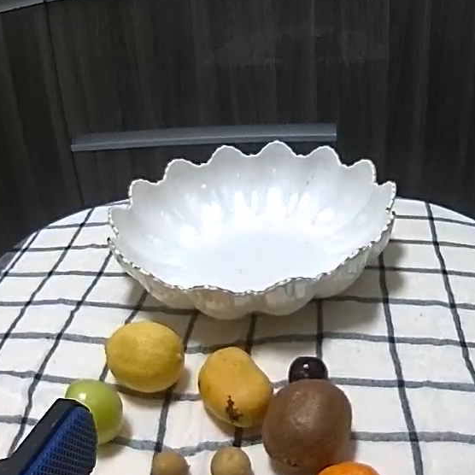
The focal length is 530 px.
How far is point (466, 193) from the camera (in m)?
1.104
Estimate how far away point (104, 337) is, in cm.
44.2
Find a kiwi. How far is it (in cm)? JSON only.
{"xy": [305, 429], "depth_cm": 30.6}
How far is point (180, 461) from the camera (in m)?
0.312
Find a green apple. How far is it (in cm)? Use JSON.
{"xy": [101, 398], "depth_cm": 33.1}
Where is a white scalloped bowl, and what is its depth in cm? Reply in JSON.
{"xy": [234, 236], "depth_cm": 57.6}
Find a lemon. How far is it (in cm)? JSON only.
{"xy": [143, 352], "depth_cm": 36.4}
